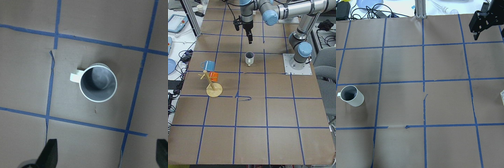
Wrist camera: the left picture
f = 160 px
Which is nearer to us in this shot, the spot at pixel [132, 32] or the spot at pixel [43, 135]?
the spot at pixel [132, 32]
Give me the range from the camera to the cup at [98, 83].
45.5 centimeters
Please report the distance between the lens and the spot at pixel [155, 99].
44.8 centimeters
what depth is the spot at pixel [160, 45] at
41.7 centimeters
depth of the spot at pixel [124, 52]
43.0 centimeters
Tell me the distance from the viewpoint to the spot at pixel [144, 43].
42.0 centimeters
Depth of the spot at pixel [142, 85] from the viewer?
44.4 centimeters
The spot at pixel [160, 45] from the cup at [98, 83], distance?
19.3 centimeters
